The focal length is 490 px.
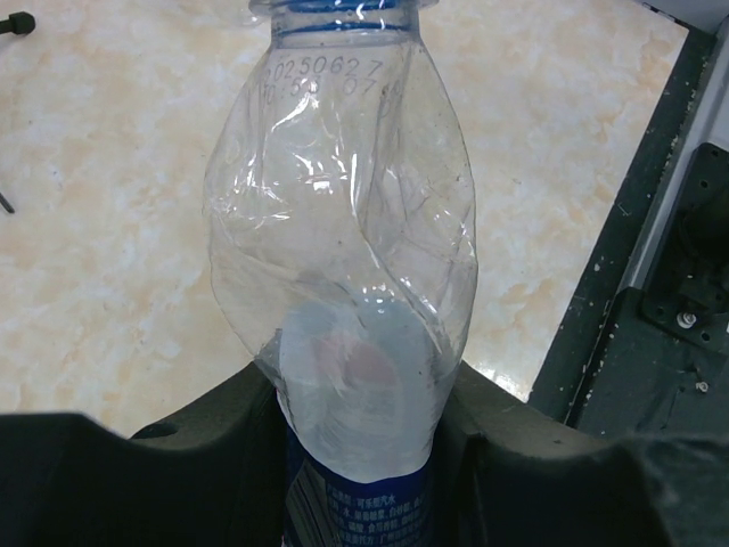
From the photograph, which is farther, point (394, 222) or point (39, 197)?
point (39, 197)

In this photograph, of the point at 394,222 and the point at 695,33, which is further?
the point at 695,33

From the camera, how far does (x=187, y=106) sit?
42.5 centimetres

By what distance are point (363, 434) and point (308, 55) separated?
0.206 feet

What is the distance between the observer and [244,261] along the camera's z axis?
0.084 m

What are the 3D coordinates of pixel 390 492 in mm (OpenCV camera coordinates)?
(4, 38, 85)

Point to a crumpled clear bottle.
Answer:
[346,228]

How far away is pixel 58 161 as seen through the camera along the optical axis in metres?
0.393

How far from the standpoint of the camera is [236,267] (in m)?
0.085

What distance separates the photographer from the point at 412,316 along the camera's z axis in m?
0.079

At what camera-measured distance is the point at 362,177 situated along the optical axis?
8.1 cm

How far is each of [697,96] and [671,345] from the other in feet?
0.917

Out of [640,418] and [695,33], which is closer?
[640,418]

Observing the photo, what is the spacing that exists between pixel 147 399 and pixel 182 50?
0.309 meters

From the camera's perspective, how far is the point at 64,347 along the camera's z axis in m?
0.346

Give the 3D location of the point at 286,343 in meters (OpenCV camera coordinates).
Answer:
(-0.013, 0.012, 0.081)

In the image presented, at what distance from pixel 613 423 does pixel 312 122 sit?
376 mm

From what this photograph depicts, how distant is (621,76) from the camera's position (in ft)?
1.629
